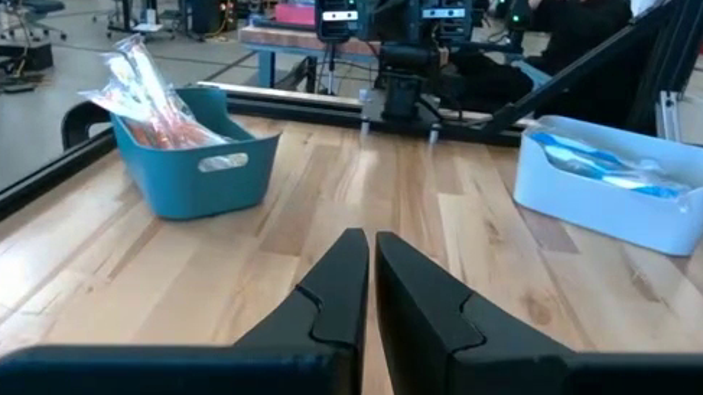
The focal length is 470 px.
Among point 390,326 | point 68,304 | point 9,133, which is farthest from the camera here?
point 9,133

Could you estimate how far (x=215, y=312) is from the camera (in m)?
0.34

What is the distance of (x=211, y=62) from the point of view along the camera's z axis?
434.1cm

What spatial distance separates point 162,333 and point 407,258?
282 millimetres

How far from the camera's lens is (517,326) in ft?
0.21

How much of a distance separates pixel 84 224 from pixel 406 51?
0.49 m

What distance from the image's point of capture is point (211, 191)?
44.3cm

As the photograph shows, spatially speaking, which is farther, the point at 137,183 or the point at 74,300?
the point at 137,183

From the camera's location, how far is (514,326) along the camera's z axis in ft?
0.21

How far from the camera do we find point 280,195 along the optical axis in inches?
20.38

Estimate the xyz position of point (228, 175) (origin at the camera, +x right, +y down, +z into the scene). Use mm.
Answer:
(-119, -22, 447)

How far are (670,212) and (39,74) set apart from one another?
187.27 inches

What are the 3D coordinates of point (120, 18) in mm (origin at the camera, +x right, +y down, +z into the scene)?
(-2588, -2012, 4999)

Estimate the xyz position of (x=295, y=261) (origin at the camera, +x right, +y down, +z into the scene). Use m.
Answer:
(-0.050, 0.056, 0.411)

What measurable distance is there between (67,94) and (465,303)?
4.21 metres

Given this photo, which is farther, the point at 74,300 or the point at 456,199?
the point at 456,199

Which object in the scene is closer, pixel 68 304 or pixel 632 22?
pixel 68 304

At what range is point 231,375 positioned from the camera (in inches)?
1.35

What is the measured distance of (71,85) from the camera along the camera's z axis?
3.71m

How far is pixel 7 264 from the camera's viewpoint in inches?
14.17

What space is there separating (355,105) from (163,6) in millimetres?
5144

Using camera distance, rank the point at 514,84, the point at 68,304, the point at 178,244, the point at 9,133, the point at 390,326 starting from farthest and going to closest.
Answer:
the point at 9,133 → the point at 514,84 → the point at 178,244 → the point at 68,304 → the point at 390,326

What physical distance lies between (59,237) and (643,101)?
2.553 ft
